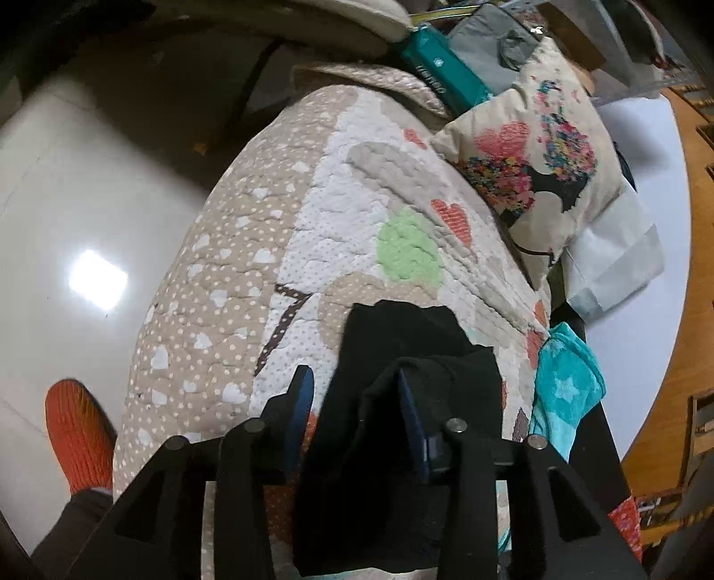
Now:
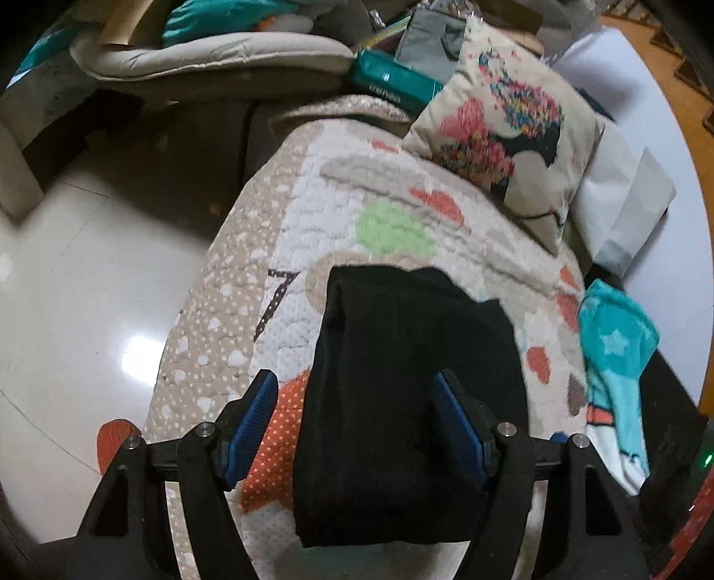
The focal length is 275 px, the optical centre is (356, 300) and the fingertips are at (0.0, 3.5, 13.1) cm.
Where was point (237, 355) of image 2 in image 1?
[233, 390]
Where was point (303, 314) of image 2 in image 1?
[312, 349]
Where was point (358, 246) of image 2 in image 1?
[376, 268]
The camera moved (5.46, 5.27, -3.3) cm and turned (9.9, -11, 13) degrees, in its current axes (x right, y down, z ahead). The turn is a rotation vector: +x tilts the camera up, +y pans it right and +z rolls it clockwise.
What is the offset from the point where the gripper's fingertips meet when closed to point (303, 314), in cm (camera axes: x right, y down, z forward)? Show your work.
Same point in image 1: (312, 349)
Lens distortion: small
Without the rotation = (312, 349) rotated by (-9.9, 11, -13) degrees = (382, 402)
Shift in y = 402 - 314 = 88 px
Pixels from centre = 402 - 300 = 102 px
Depth = (focal length * move down - pixels from centre * move ahead) / shift = (275 * 5.27 - 102 * (-3.3)) / 88 = (1449.25 - (-336.6)) / 88 = 1785.85 / 88 = 20.3 cm
Right of the camera = (x - centre x) * depth / focal length = (303 - 356) * 20.3 / 275 = -3.9 cm
Down from the camera = (y - centre y) * depth / focal length = (314 - 300) * 20.3 / 275 = 1.0 cm
From the fingertips = (right, down, depth) - fingertips = (-3.9, 1.0, 20.3) - (0.0, 3.5, 13.1) = (-3.9, -2.5, 7.2) cm
Between the fingers? no
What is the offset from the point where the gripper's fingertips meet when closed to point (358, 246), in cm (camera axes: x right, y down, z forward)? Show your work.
Same point in image 1: (376, 268)
Lens distortion: small
Without the rotation = (376, 268) rotated by (-9.9, 11, -13) degrees = (427, 305)
Shift in x = 427 - 358 = 69 px
Pixels from centre = 427 - 356 = 71 px
Depth = (focal length * move right - pixels from centre * move ahead) / shift = (275 * 5.46 - 71 * (-3.3)) / 69 = (1501.5 - (-234.3)) / 69 = 1735.8 / 69 = 25.2 cm
Right of the camera = (x - centre x) * depth / focal length = (358 - 356) * 25.2 / 275 = 0.2 cm
Down from the camera = (y - centre y) * depth / focal length = (246 - 300) * 25.2 / 275 = -4.9 cm
From the fingertips = (right, down, depth) - fingertips = (0.2, -4.9, 25.2) - (0.0, 3.5, 13.1) = (0.2, -8.4, 12.1) cm
Between the fingers? no
